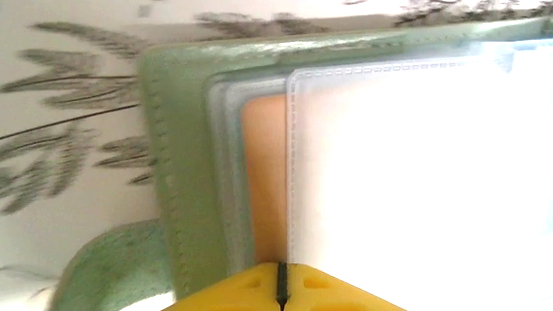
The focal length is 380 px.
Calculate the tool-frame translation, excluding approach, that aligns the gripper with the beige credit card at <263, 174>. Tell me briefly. 4 mm left and 28 mm up should do it.
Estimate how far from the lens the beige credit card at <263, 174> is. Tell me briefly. Roughly 87 mm from the viewpoint.
